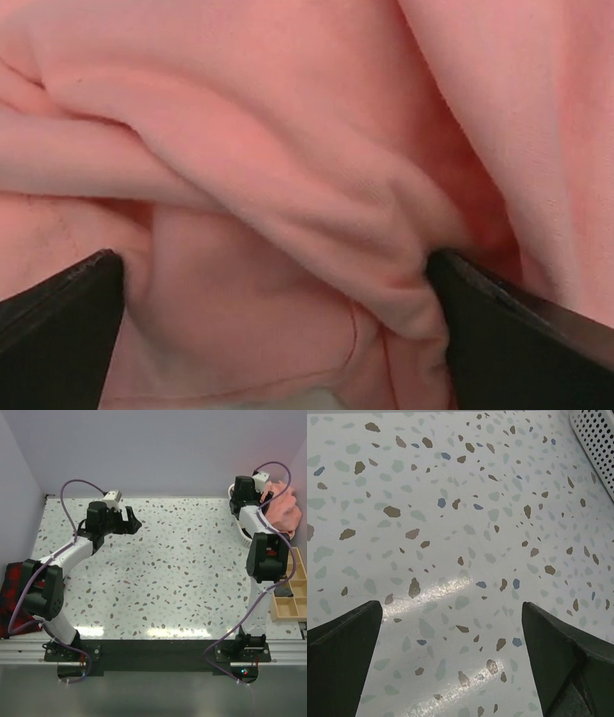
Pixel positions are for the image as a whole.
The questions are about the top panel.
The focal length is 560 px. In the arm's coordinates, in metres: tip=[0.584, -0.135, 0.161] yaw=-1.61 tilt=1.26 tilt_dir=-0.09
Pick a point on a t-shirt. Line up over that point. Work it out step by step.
T-shirt: pixel (381, 63)
Going straight down, the gripper lands at: (274, 263)
Gap right in the picture: about 0.018 m
Gap up in the picture: about 0.038 m
Picture right, in the arm's axes = (cos(yaw), sin(yaw)) = (cos(-1.61), sin(-1.61)) = (-0.039, -0.999)
Picture up, in the arm's axes = (-sin(yaw), cos(yaw)) = (0.999, -0.039)
Move = gap right * picture right + gap up * picture up = 0.018 * (-0.039, -0.999) + 0.038 * (0.999, -0.039) = (0.037, -0.019) m
Target = tip + move = (0.584, -0.135) + (0.037, -0.019) = (0.621, -0.154) m
Distance to move = sqrt(0.037^2 + (-0.019)^2) = 0.042 m
Lined up before moving (within 0.02 m)? 0.042 >= 0.02, so no
